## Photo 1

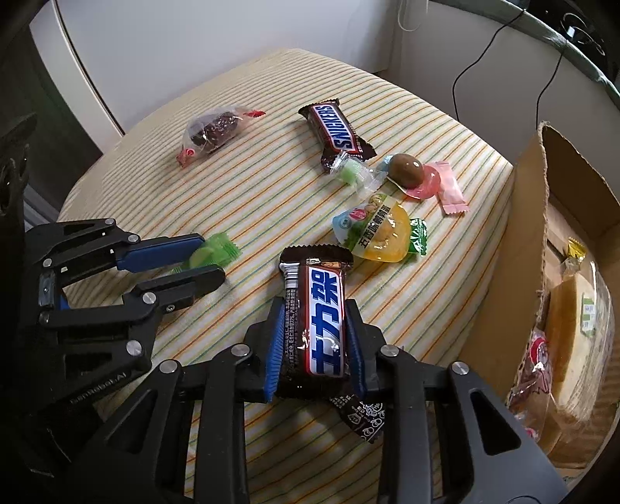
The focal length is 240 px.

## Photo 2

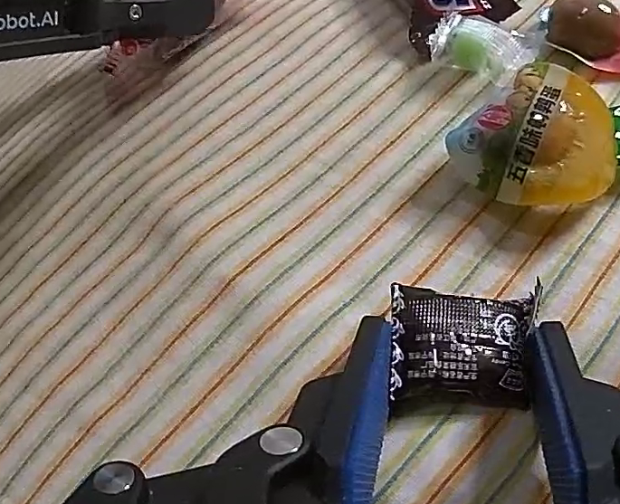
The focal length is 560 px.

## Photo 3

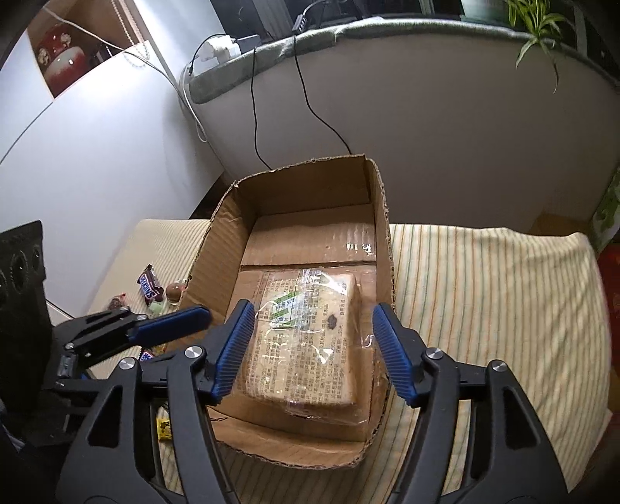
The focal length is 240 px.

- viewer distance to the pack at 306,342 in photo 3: 15.7cm.
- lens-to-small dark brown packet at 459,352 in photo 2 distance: 11.4cm.
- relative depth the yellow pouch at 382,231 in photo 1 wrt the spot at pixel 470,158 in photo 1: -4.8cm.
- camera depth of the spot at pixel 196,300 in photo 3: 20.4cm.
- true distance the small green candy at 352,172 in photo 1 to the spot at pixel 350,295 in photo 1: 7.8cm.
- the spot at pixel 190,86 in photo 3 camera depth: 46.9cm.
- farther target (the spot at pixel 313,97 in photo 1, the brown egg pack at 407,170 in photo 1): The spot at pixel 313,97 in photo 1.
